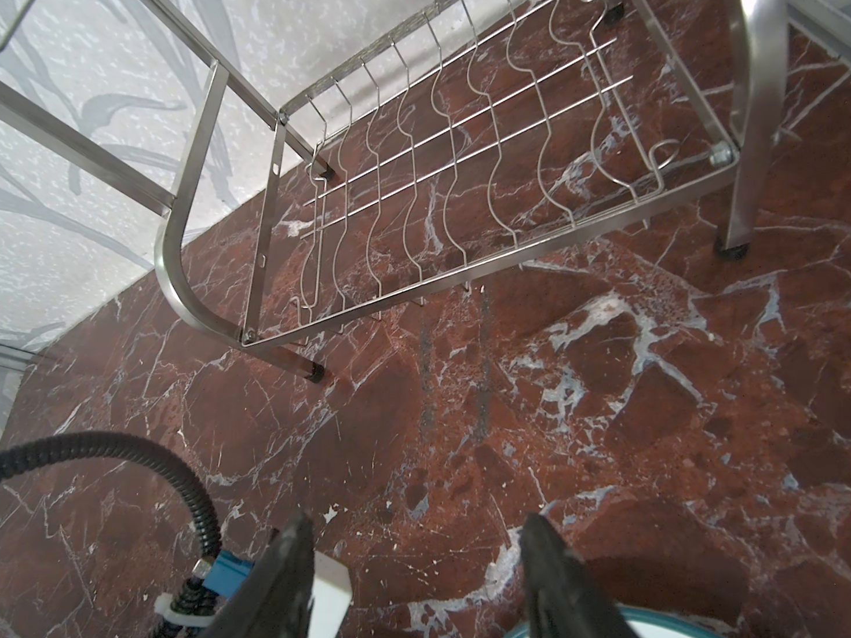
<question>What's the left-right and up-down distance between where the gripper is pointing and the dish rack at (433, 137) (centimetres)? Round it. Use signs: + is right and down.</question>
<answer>+3, -5</answer>
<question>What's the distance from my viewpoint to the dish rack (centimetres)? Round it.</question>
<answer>39</answer>
